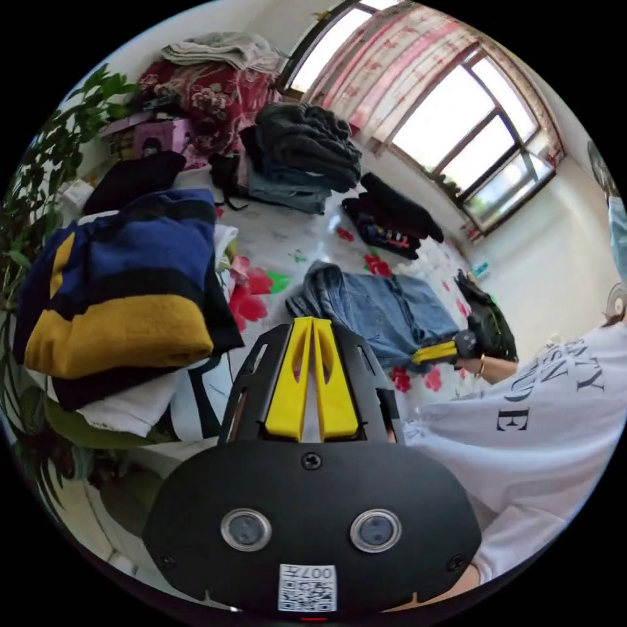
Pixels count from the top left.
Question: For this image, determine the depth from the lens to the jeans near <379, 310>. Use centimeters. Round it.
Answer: 47

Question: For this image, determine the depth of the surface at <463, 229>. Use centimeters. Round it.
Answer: 174

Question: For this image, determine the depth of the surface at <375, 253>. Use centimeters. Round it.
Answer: 66

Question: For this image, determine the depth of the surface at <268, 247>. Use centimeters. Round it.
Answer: 43

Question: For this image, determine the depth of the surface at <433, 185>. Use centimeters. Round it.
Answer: 135

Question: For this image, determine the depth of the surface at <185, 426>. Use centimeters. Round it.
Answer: 13

